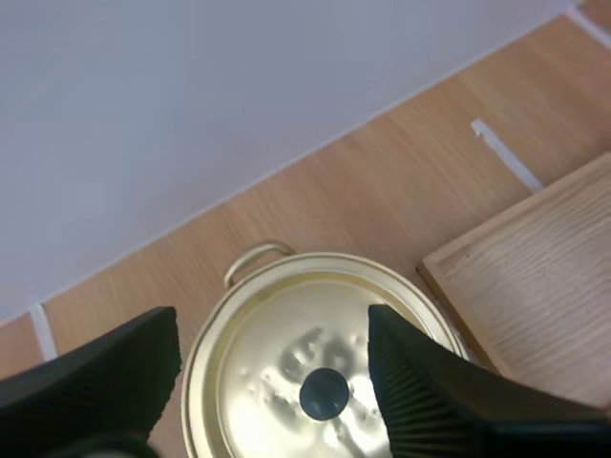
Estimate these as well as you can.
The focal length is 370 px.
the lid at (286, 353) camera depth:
0.232 metres
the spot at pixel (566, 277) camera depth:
0.290 metres
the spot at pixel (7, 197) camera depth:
0.233 metres
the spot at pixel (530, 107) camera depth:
0.357 metres
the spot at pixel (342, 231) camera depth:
0.339 metres
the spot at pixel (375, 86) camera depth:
0.334 metres
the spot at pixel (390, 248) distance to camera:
0.327 metres
